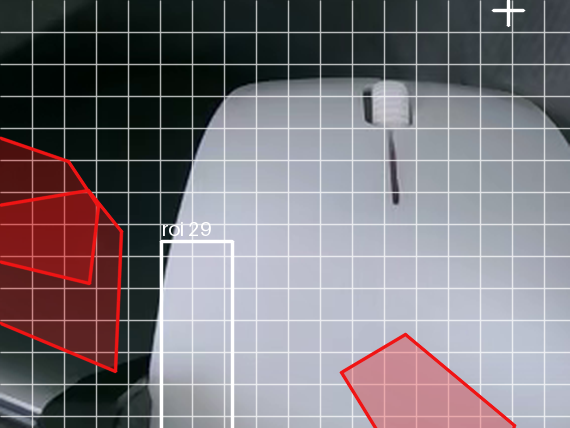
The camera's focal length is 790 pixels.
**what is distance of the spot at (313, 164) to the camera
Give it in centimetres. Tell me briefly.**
Looks like 10.0 centimetres.

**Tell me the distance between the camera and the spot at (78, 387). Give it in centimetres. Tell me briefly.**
Around 8.2 centimetres.

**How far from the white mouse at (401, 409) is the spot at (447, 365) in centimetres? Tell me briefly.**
Estimated: 0.7 centimetres.

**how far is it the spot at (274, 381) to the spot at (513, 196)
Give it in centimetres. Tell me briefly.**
~4.1 centimetres

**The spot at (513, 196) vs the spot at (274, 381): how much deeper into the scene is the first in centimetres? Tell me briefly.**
It's 2.1 centimetres farther away.

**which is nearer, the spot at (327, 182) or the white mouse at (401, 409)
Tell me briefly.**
The closer one is the white mouse at (401, 409).

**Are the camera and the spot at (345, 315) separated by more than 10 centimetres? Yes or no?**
no

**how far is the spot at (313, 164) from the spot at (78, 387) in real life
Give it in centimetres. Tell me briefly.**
Best guess: 4.0 centimetres.

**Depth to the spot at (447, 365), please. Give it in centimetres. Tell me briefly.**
Approximately 7.6 centimetres.

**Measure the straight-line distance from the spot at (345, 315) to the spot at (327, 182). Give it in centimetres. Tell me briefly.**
Somewhere around 2.2 centimetres.

